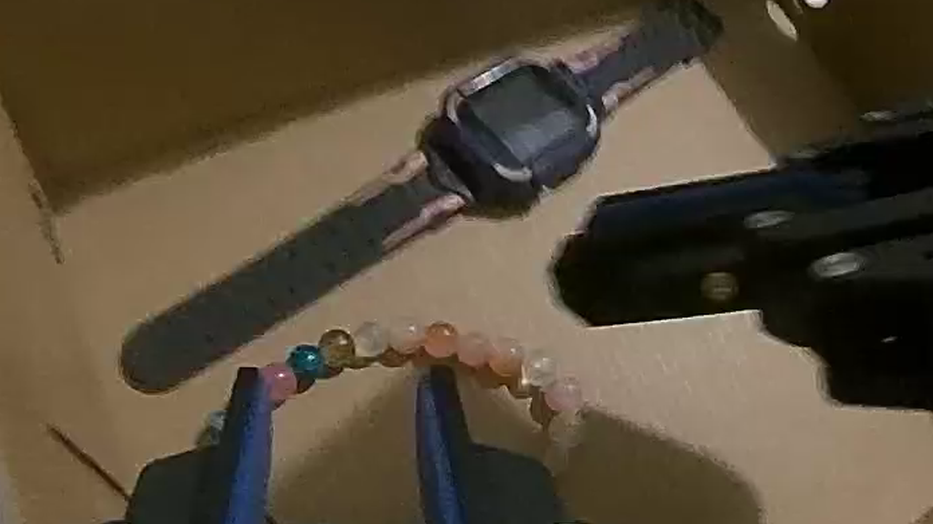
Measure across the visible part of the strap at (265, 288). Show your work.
True size ≈ 10.6 cm
Edges: (124, 377), (438, 181)
Size in pixels = √((438 − 124)² + (377 − 181)²) = 370 px
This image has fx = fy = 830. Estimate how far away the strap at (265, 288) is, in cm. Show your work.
Distance = focal length × true size / size in pixels = 830 × 10.6 / 370 = 23.8 cm
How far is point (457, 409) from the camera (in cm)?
10.8
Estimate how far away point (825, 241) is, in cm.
10.4
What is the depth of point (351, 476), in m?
0.203
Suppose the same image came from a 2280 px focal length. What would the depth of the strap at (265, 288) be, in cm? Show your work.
Distance = focal length × true size / size in pixels = 2280 × 10.6 / 370 = 65.3 cm
